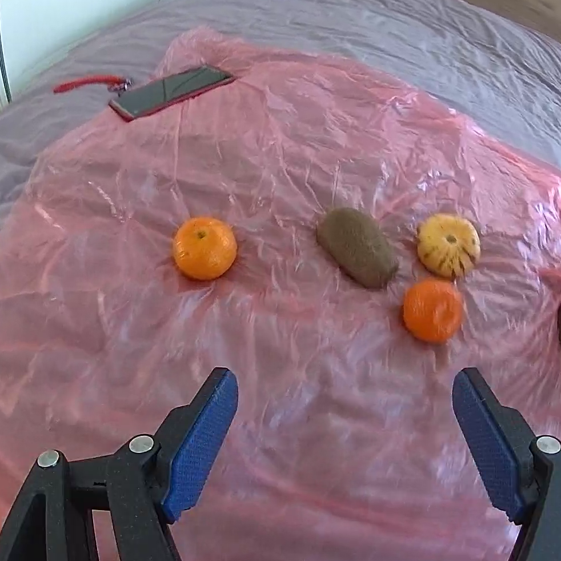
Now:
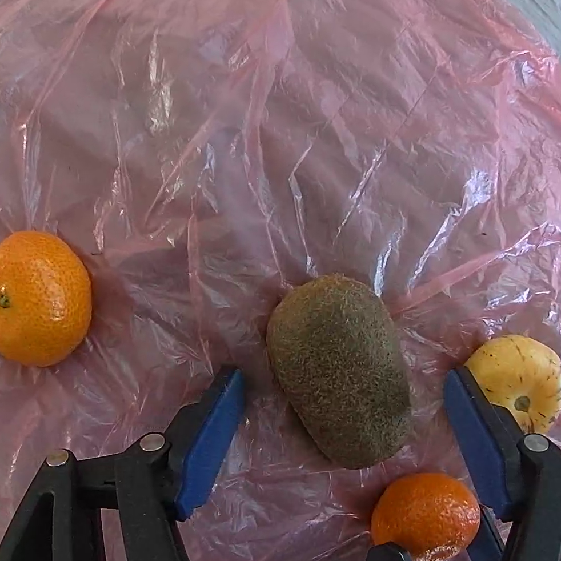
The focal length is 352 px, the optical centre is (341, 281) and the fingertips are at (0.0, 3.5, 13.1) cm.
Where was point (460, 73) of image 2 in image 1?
[362, 123]
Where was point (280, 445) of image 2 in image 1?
[341, 285]
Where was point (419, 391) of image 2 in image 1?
[399, 257]
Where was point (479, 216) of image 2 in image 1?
[394, 179]
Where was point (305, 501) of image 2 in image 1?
[362, 309]
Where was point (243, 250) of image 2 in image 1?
[297, 212]
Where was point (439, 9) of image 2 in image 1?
[341, 95]
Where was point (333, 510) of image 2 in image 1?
[378, 313]
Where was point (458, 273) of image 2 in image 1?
[394, 203]
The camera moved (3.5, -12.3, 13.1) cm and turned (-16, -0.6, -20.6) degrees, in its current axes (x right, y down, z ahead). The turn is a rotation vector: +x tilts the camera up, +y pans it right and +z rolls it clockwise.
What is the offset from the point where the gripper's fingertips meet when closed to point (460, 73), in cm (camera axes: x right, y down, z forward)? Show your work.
Same point in image 1: (362, 123)
Lens distortion: too large to triangulate
Estimated depth ≈ 15.5 cm
Right of the camera ≈ 6.3 cm
Down from the camera ≈ -11.0 cm
Offset = (right, down, depth) - fingertips = (6.3, -11.0, 15.5) - (0.0, 3.5, 13.1) = (6.3, -14.5, 2.4) cm
Would the fingertips close on that exact spot? no
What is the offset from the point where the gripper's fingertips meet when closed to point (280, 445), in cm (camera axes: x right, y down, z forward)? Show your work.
Same point in image 1: (341, 285)
Lens distortion: large, but it mostly cancels out here
Without the rotation = (341, 285) rotated by (16, 0.6, 20.6) degrees = (361, 187)
Shift in y = 187 - 445 = -258 px
Pixels from centre = 187 - 281 = -94 px
Depth = (focal length · move down - pixels from centre · move ahead) / shift = (352 · (-12.3) - (-94) · 13.1) / (-258) = (-4329.6 - (-1231.4)) / (-258) = -3098.2 / (-258) = 12.0 cm
Right of the camera ≈ -2.3 cm
Down from the camera ≈ 6.2 cm
Offset = (right, down, depth) - fingertips = (-2.3, 6.2, 12.0) - (0.0, 3.5, 13.1) = (-2.3, 2.7, -1.1) cm
Would the fingertips close on that exact spot? no
